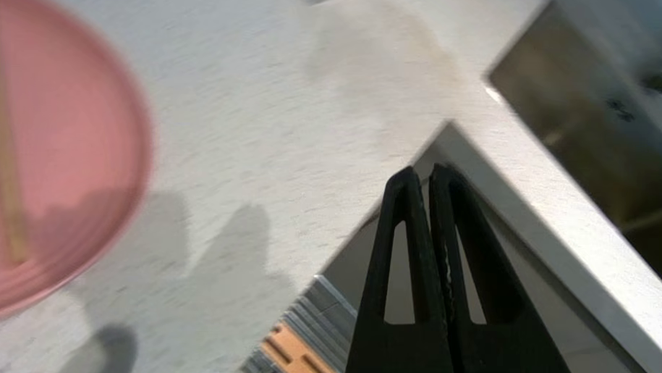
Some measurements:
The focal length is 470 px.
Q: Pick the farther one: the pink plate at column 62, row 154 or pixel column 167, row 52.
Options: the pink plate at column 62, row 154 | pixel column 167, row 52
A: pixel column 167, row 52
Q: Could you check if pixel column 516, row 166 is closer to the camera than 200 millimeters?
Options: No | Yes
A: No
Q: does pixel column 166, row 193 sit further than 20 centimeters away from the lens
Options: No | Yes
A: Yes
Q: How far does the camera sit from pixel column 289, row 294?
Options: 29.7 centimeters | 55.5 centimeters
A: 29.7 centimeters
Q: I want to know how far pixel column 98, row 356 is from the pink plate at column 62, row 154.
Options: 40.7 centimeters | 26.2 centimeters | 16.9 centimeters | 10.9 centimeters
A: 10.9 centimeters
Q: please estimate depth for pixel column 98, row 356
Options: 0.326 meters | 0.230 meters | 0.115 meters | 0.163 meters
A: 0.230 meters
